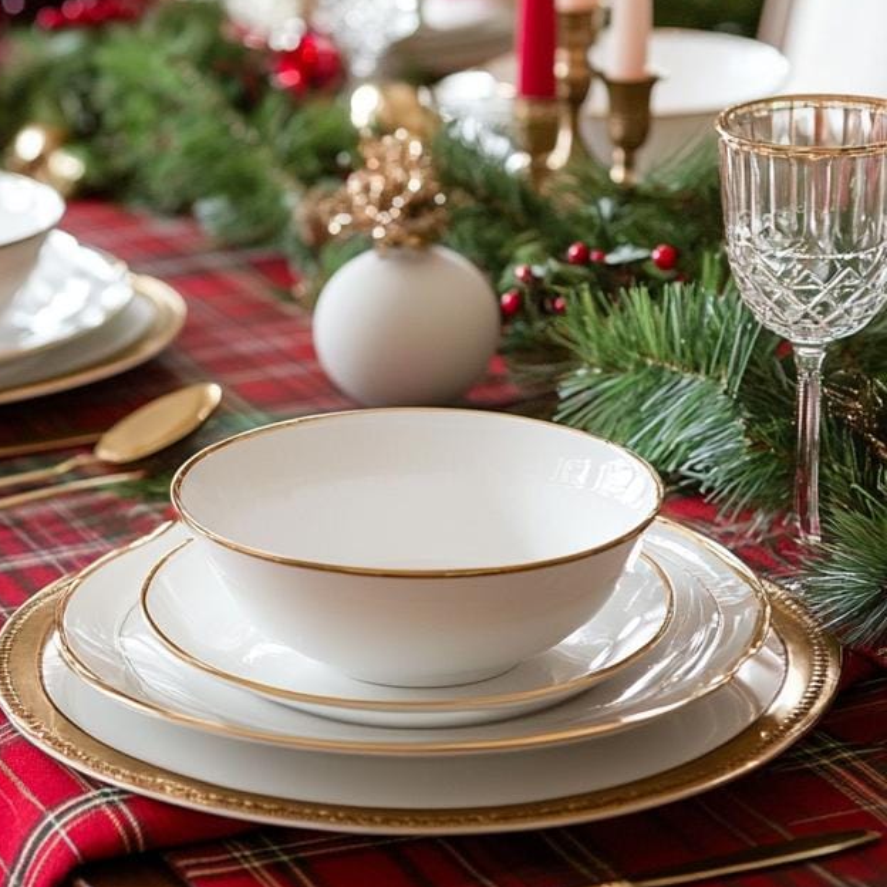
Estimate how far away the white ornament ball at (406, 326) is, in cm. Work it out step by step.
Edge pixels: (312, 326), (500, 326)
Physical size ≈ 8.9 cm
Size in the image = 500 − 312 = 188 px
Focal length ≈ 2260 px
Distance = focal length × physical size / size in the image = 2260 × 8.9 / 188 = 107.0 cm
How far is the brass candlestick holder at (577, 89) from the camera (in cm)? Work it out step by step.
Edge pixels: (578, 9), (570, 167)
Physical size ≈ 8.0 cm
Size in the image = √((578 − 570)² + (167 − 9)²) = 158 px
Distance = focal length × physical size / size in the image = 2260 × 8.0 / 158 = 114.4 cm
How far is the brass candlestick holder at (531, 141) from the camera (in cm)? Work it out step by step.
Edge pixels: (536, 100), (536, 187)
Physical size ≈ 4.4 cm
Size in the image = 187 − 100 = 87 px
Distance = focal length × physical size / size in the image = 2260 × 4.4 / 87 = 114.3 cm
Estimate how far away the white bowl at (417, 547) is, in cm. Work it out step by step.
Edge pixels: (171, 499), (660, 499)
Physical size ≈ 16.9 cm
Size in the image = 660 − 171 = 489 px
Distance = focal length × physical size / size in the image = 2260 × 16.9 / 489 = 78.1 cm
